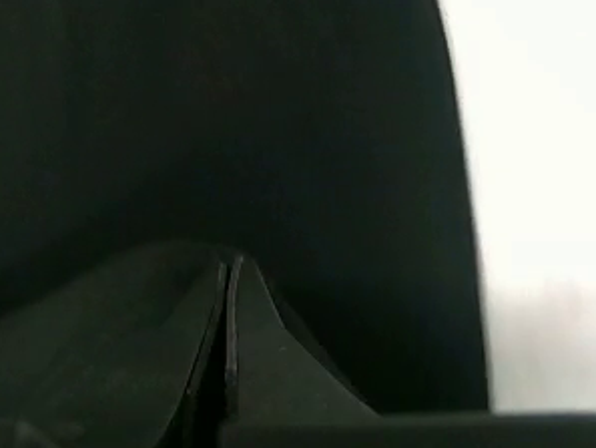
How far off is pixel (101, 179) from whoever took this picture? In m, please.
0.332 metres
What distance is pixel (442, 137) from the camera at? In m, please.
0.267 metres
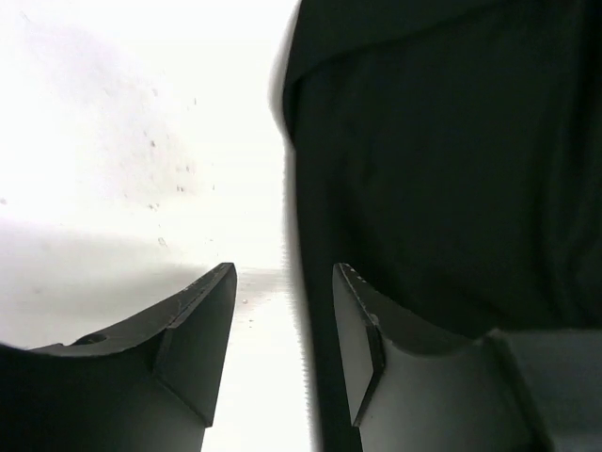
How far off is pixel (117, 177) from whoever took this picture? In m, please.
0.168 metres
What distance is pixel (51, 63) from the camera at? In m, please.
0.159 metres
